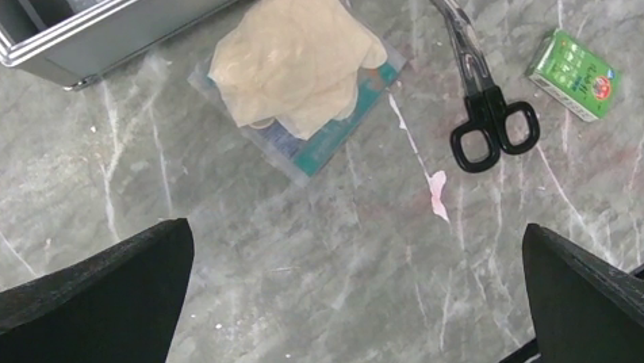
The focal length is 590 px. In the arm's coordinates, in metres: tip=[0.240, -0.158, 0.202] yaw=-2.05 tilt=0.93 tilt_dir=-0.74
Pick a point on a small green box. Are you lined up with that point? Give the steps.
Small green box: pixel (568, 71)
Going straight down, the gripper lands at: (258, 199)
Offset right in the image ~ 0.188 m
Offset up in the image ~ 0.081 m
Image right, in the arm's axes = (cos(yaw), sin(yaw)) = (cos(-2.05), sin(-2.05)) = (-0.461, -0.887)
Image up, in the arm's axes = (-sin(yaw), cos(yaw)) = (0.887, -0.461)
Move = offset right * image right + offset up * image up = 0.188 * (-0.461, -0.887) + 0.081 * (0.887, -0.461) = (-0.015, -0.204) m
New position = tip + move = (0.240, -0.158) + (-0.015, -0.204) = (0.225, -0.362) m
Distance to move = sqrt((-0.015)**2 + (-0.204)**2) = 0.205 m
Lined up (within 0.02 m)? 0.205 >= 0.02, so no
